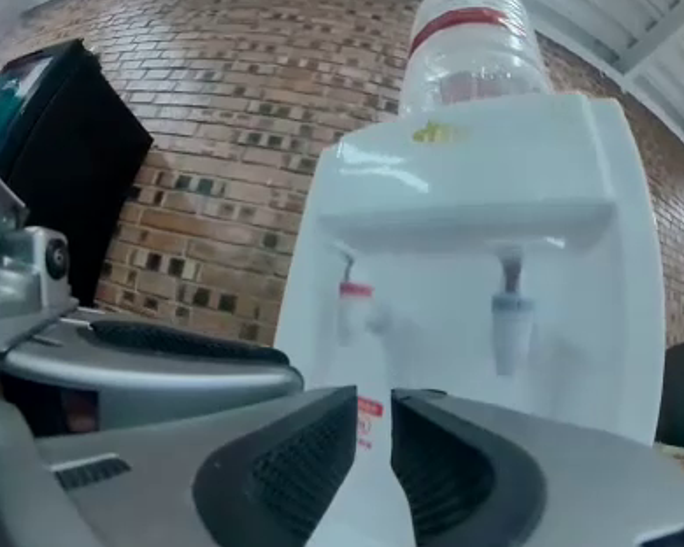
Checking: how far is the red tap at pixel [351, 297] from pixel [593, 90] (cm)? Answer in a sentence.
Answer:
Taking depth into account, the red tap at pixel [351, 297] and pixel [593, 90] are 195.7 cm apart.
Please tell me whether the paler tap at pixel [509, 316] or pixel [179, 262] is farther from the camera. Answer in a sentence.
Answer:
Of the paler tap at pixel [509, 316] and pixel [179, 262], the more distant from the viewpoint is pixel [179, 262].
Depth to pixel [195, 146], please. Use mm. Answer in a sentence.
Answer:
From the viewpoint of this photo, pixel [195, 146] is 713 mm away.
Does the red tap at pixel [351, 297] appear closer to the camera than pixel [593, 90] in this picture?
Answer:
yes
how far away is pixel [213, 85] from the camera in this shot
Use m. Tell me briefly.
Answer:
The z-distance from the camera to pixel [213, 85] is 0.752 m.
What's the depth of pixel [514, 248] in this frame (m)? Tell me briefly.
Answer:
Pixel [514, 248] sits 0.168 m from the camera.
